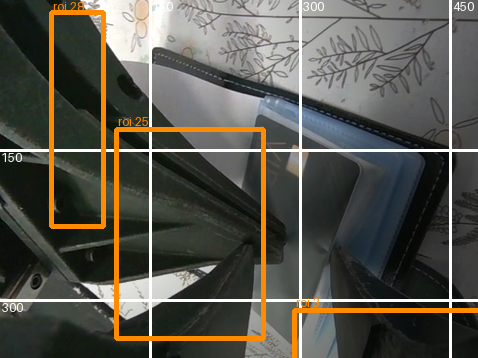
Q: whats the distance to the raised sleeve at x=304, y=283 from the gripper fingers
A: 17mm
